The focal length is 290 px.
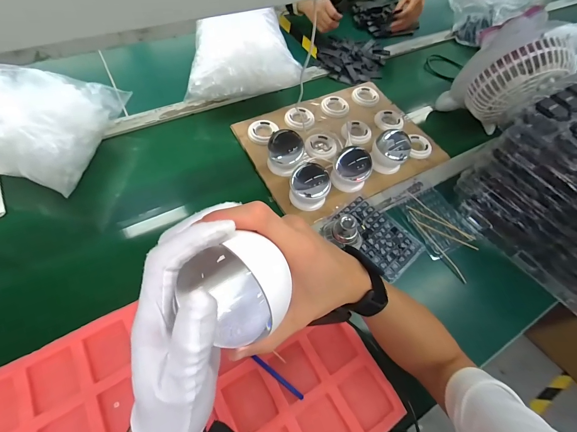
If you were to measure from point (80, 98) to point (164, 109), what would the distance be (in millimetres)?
185

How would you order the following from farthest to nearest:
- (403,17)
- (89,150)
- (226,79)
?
1. (403,17)
2. (226,79)
3. (89,150)

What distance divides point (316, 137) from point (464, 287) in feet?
1.482

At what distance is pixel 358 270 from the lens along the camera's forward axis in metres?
0.262

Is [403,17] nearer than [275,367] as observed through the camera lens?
No

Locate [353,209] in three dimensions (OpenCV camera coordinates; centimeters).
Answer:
(13.2, -1.4, 58.6)

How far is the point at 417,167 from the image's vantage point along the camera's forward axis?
2.193 ft

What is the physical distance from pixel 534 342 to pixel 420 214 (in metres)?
1.107

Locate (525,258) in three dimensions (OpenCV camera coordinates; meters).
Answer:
(0.451, 0.081, 0.548)

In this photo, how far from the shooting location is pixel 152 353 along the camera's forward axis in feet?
0.539

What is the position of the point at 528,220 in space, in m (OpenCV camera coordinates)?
(0.437, 0.009, 0.527)

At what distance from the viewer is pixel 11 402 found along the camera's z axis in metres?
0.367

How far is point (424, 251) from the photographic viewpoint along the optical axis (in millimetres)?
564

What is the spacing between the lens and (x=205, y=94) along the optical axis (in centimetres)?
66.4

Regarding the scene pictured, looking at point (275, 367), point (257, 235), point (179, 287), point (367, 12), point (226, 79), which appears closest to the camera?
point (179, 287)

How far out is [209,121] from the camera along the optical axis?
752 millimetres

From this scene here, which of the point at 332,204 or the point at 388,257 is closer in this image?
the point at 388,257

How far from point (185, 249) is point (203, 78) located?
58.7cm

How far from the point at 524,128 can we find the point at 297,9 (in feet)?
2.425

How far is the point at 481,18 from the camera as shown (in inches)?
37.11

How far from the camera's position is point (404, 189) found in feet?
2.085

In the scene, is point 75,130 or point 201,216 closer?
point 201,216

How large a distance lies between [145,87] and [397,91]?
970mm
